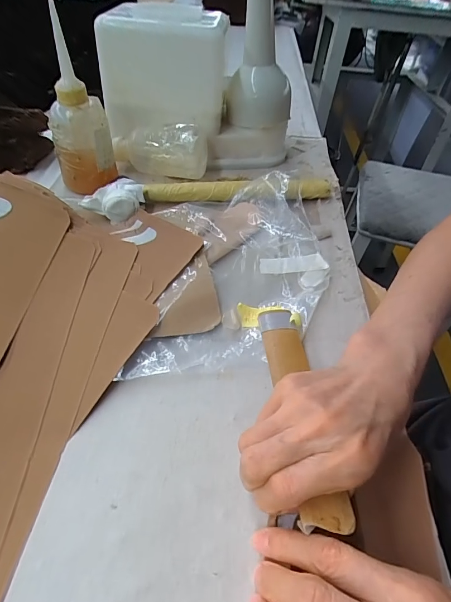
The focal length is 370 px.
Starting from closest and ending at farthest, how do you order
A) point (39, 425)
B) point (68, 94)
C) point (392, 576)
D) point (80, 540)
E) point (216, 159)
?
point (392, 576) < point (80, 540) < point (39, 425) < point (68, 94) < point (216, 159)

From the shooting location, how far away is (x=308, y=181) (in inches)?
17.80

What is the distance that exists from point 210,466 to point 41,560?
0.105 m

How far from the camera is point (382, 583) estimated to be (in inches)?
6.57

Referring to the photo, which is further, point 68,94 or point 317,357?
point 68,94

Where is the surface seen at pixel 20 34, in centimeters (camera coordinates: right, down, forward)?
(-29.7, -38.5, 53.0)

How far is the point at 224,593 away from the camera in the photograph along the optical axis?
0.201 metres

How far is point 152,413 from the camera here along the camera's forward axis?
26.6 cm

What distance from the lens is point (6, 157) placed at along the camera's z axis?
0.446 meters

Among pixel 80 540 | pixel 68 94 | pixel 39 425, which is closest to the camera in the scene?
pixel 80 540

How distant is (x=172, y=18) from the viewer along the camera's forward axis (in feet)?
1.406

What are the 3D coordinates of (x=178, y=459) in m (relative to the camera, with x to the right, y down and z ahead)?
(-0.032, 0.106, 0.245)

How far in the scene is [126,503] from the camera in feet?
0.741

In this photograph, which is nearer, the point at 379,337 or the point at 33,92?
the point at 379,337

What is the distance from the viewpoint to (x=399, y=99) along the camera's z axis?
143.3 cm

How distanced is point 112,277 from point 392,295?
24.4 centimetres

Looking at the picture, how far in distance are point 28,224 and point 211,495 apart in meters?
0.293

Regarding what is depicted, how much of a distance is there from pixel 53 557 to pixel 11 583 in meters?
0.023

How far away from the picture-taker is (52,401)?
0.265 metres

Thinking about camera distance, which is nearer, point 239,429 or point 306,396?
point 306,396

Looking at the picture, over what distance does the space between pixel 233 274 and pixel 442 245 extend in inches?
7.58

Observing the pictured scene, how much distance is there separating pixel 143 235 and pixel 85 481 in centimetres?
23.4

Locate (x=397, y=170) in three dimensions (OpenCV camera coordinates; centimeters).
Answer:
(45.1, -34.4, 96.2)
